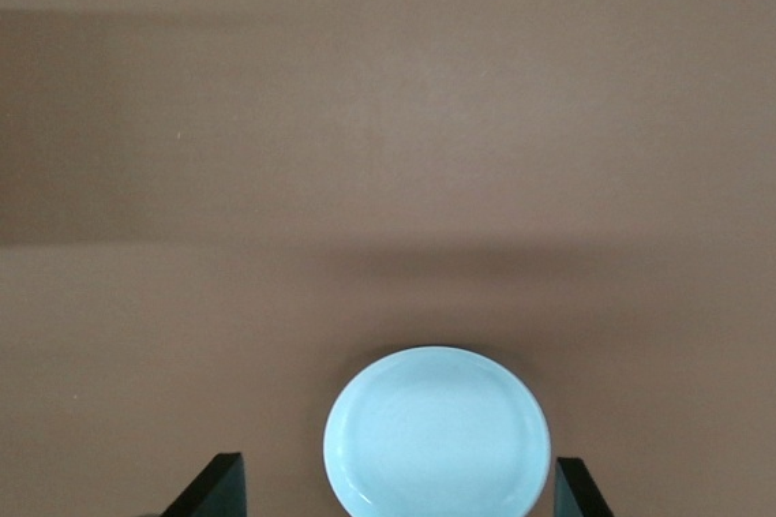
Distance from the claw tips to the pale blue plate seen at (x=438, y=448) is estimated at 29.8 centimeters.
